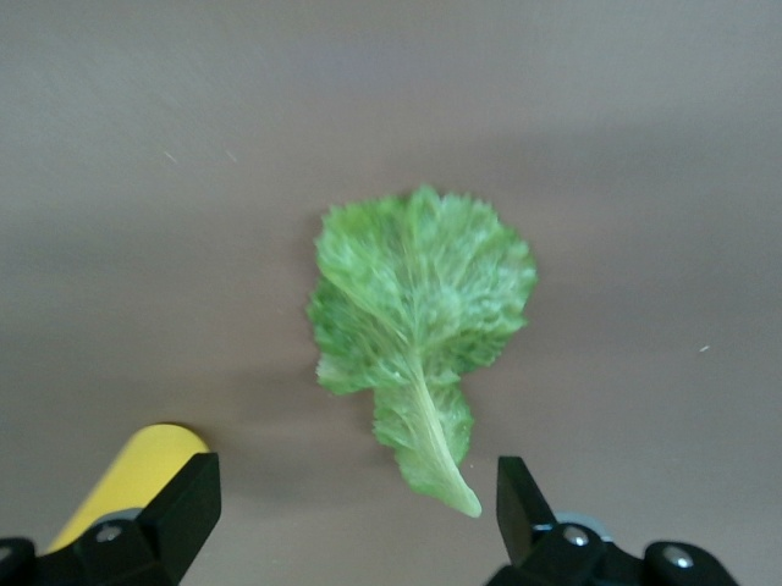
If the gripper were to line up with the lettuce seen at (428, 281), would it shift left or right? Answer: right
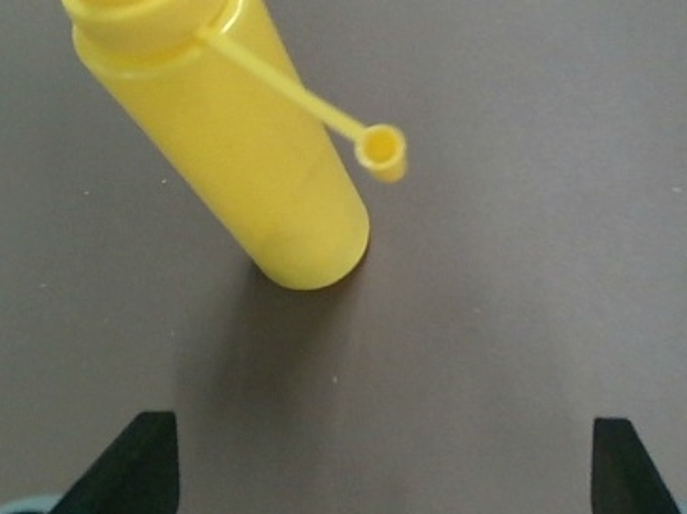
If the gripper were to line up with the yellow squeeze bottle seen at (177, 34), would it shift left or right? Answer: left
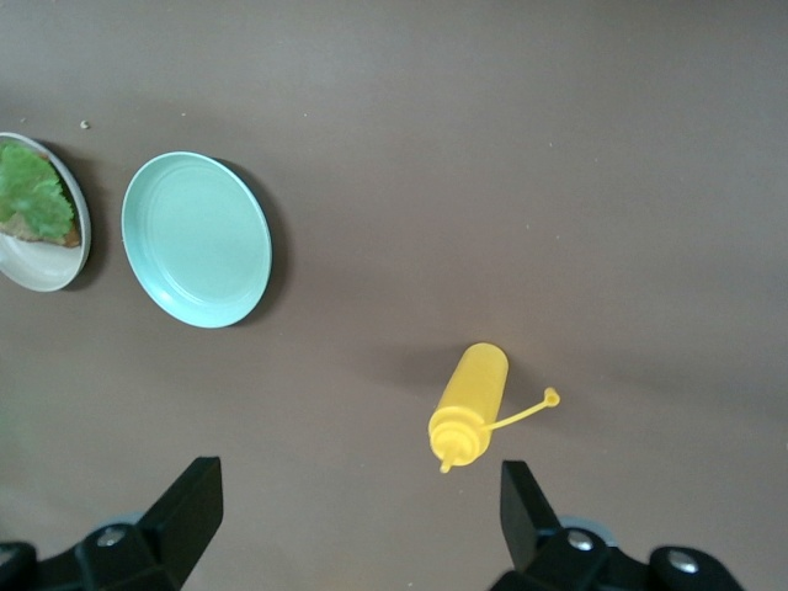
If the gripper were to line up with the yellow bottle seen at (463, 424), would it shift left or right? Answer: right
